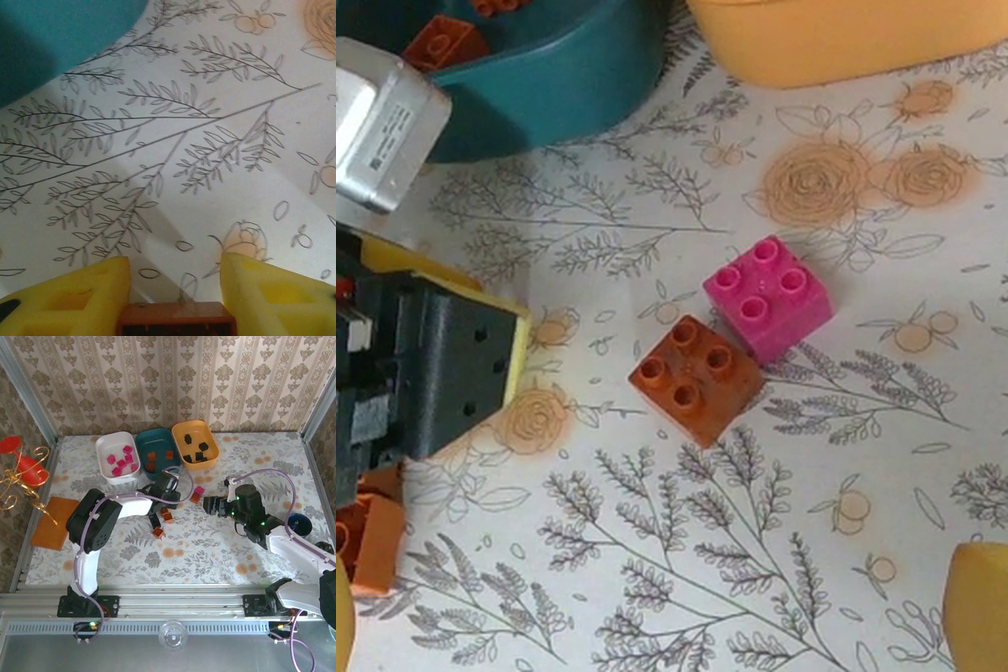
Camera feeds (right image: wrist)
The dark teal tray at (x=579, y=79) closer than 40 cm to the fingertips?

yes

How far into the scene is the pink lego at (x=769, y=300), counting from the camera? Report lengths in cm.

25.4 cm

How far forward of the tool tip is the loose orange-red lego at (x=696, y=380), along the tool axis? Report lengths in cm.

14.4 cm

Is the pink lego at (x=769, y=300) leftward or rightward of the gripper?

right

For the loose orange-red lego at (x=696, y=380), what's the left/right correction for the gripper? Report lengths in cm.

1.9 cm to the right

